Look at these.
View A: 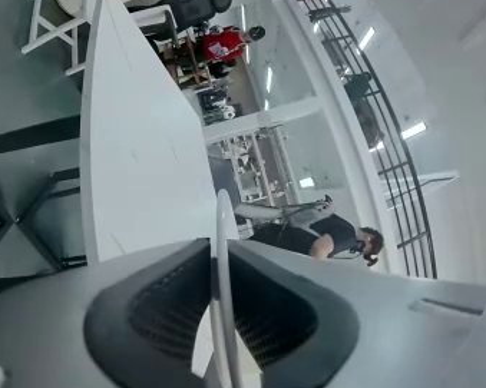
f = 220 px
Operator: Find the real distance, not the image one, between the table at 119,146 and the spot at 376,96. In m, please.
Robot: 4.43 meters.
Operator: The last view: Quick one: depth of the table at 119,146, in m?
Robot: 0.24 meters.
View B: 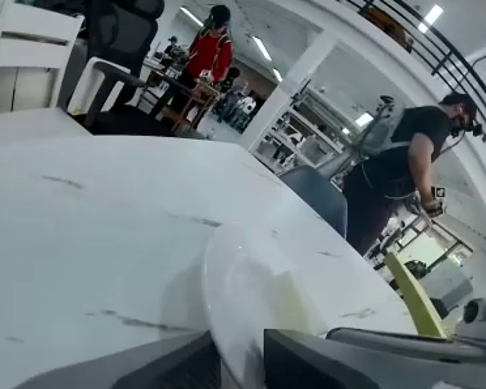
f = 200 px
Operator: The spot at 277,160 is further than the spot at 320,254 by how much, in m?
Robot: 3.05 meters.
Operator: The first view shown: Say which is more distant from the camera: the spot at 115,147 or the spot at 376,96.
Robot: The spot at 376,96.
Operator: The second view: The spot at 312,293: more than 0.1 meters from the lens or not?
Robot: Yep.
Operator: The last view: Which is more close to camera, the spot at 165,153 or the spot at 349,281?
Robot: The spot at 165,153.
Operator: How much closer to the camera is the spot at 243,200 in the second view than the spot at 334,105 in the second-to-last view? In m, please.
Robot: 2.88 meters.
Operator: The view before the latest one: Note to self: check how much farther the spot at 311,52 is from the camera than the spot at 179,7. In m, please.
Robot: 2.07 meters.
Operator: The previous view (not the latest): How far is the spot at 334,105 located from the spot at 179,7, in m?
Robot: 2.84 meters.
